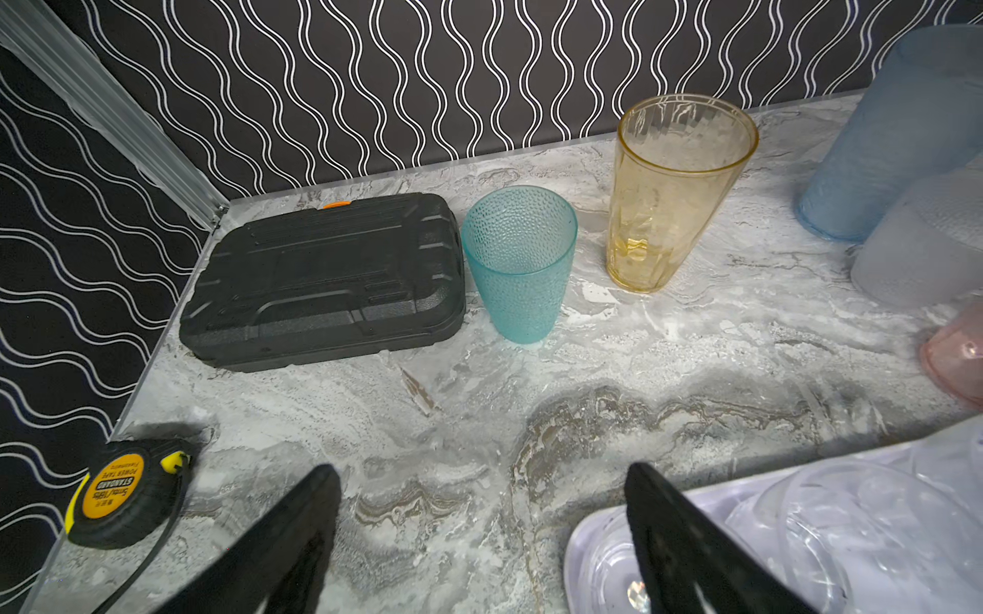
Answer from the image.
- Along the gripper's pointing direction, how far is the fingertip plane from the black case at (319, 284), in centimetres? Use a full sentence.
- The gripper's remaining advance to be level with the black case at (319, 284) is 20 cm.
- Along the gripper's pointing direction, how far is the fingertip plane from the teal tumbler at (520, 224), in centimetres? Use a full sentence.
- The gripper's remaining advance to be level with the teal tumbler at (520, 224) is 20 cm.
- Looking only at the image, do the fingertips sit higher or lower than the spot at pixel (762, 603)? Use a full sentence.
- In the image, the fingertips appear higher than the spot at pixel (762, 603).
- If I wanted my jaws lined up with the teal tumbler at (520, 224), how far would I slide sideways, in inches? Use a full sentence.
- Laterally, the teal tumbler at (520, 224) lies away from the gripper tips by 1 in to the right.
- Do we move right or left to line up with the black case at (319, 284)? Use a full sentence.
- Measured against the claw, the black case at (319, 284) lies left.
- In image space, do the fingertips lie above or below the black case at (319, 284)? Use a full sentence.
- In the image, the fingertips are below the black case at (319, 284).
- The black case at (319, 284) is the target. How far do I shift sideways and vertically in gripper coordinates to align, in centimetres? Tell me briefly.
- You'd move 14 cm to the left and 4 cm down.
